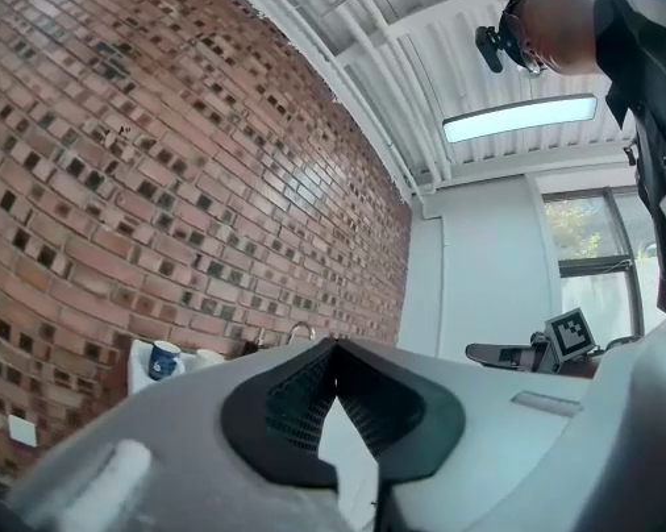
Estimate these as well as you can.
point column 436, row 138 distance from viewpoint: 1.414 metres.
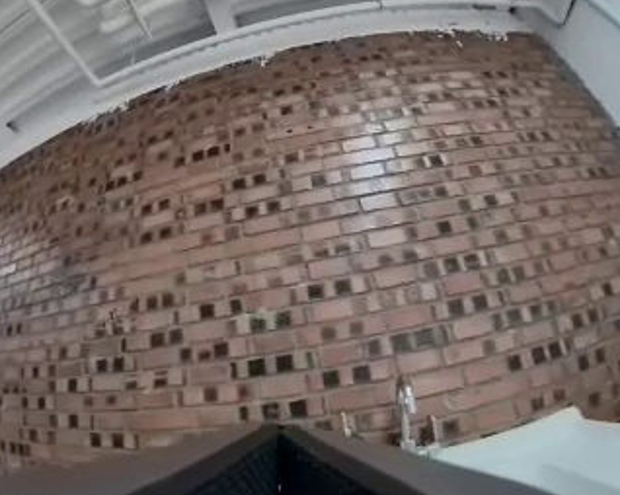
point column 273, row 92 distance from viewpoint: 1.169 metres.
